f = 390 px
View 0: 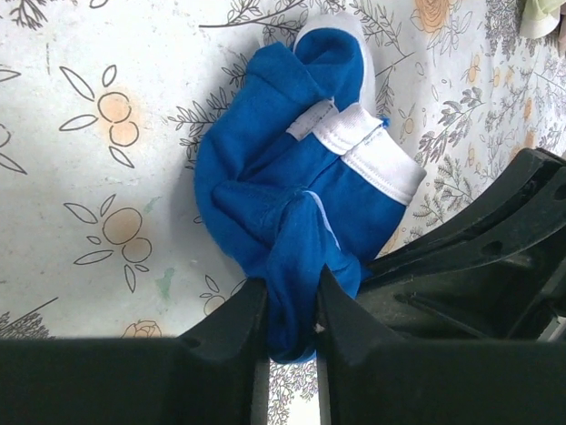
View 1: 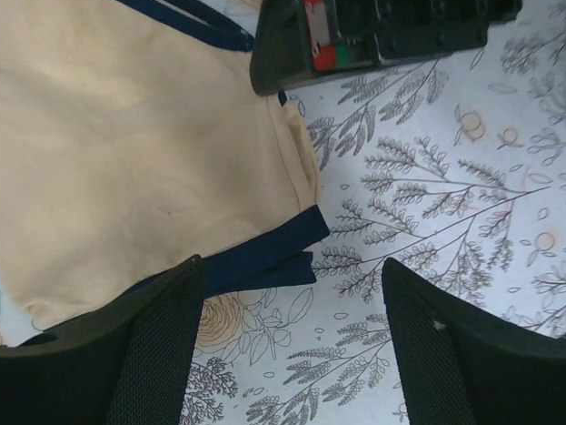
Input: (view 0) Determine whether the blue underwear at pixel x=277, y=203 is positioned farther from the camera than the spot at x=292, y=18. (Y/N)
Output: N
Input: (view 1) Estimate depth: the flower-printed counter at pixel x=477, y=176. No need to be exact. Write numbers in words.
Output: seven inches
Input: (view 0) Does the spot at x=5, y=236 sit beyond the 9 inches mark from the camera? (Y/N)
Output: N
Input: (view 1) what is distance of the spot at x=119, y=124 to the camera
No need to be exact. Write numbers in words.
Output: eight inches
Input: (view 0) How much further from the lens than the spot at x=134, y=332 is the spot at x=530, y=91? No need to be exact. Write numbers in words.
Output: nine inches
